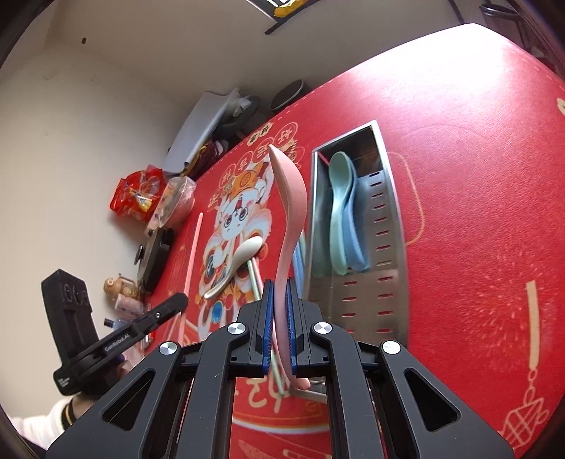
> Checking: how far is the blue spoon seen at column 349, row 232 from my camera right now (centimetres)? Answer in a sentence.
From the viewpoint of this photo, the blue spoon seen at column 349, row 232 is 20.6 centimetres away.
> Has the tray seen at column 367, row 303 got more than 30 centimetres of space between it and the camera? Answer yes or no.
no
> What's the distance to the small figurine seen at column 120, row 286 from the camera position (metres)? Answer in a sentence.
The estimated depth of the small figurine seen at column 120, row 286 from the camera is 0.684 metres.
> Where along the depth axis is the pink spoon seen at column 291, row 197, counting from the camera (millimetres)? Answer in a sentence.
The distance between the lens and the pink spoon seen at column 291, row 197 is 111 millimetres.
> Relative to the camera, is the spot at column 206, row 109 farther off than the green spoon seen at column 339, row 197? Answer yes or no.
yes
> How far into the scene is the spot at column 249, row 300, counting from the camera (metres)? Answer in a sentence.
From the viewpoint of this photo, the spot at column 249, row 300 is 0.303 metres away.
